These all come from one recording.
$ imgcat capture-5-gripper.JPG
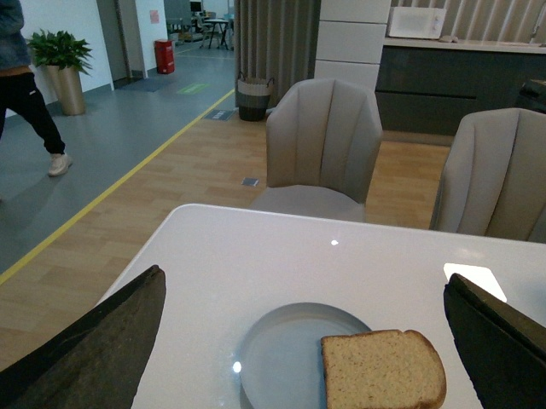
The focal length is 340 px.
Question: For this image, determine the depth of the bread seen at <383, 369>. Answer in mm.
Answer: 420

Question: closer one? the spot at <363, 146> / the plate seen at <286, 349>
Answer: plate seen at <286, 349>

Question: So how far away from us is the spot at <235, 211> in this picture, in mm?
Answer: 829

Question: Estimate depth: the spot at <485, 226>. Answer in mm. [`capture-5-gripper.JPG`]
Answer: 1065

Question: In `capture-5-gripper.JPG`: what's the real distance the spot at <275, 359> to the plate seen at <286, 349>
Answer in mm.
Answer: 21

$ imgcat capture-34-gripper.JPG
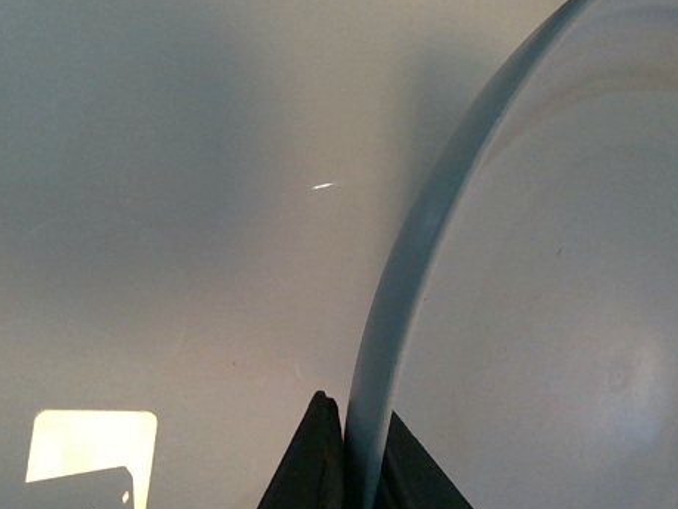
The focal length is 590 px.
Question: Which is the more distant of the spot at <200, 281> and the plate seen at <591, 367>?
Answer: spot at <200, 281>

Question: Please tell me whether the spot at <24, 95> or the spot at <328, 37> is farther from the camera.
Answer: spot at <328, 37>

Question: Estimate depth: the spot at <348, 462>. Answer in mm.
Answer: 82

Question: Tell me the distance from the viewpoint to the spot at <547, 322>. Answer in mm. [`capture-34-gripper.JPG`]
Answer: 138

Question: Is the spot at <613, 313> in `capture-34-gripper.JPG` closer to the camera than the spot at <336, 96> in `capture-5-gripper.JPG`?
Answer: yes

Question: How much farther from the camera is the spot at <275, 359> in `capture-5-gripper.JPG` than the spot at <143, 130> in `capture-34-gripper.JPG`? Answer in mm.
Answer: 119

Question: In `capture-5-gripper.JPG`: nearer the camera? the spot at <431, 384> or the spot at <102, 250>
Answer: spot at <431, 384>

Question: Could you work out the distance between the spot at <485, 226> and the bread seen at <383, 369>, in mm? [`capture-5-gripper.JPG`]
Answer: 851

